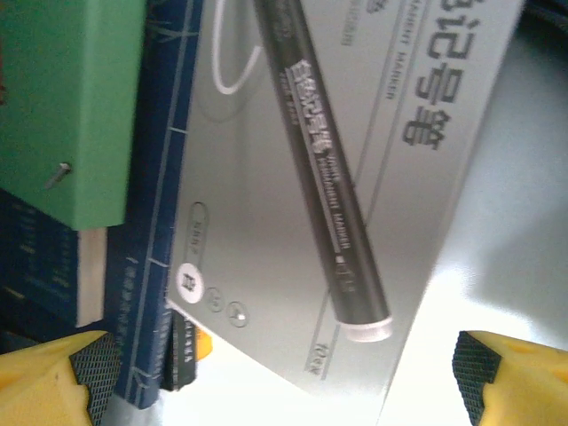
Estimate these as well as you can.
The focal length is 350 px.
Operator: In a horizontally flipped, selfie-style version of this photo, is the green book at x=71, y=106 on the right or left?
Robot: right
Operator: Going by the picture, should the blue book at x=151, y=248 be shifted left or right to make it less off-centre?
Robot: right
Operator: When packing items in order from the camera's right side to its left side, would the gripper be packed before the green book at x=71, y=106?
Robot: yes
